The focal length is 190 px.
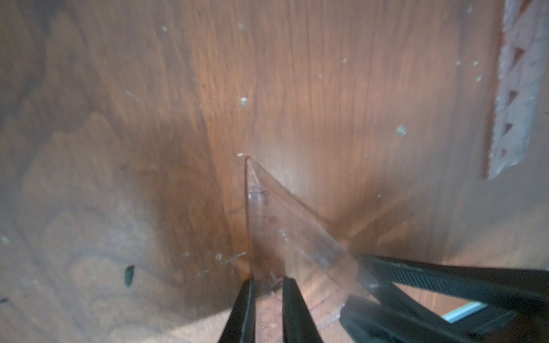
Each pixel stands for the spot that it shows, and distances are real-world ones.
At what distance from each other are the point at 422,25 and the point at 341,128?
0.050 meters

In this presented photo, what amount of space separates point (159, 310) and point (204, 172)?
0.067m

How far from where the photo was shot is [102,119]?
62 millimetres

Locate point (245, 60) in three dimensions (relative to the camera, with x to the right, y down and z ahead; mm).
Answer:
(-9, -37, 67)

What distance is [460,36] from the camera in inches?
3.34

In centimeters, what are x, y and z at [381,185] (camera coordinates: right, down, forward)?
(5.7, 0.5, 10.0)

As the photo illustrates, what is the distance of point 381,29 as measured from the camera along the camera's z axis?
0.075 meters

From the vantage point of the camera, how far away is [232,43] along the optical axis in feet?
0.211

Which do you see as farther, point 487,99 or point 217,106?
point 487,99

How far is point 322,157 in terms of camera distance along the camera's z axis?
86mm

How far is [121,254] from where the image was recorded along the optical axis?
0.252ft

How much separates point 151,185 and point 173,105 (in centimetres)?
2.9

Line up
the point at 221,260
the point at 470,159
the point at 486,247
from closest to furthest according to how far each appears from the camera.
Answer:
the point at 221,260 → the point at 470,159 → the point at 486,247

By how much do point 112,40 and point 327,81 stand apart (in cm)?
7.2

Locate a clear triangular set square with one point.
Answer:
[267,213]

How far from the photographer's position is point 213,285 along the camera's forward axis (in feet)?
0.304

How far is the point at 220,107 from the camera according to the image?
69 mm

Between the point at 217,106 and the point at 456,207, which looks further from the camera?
the point at 456,207
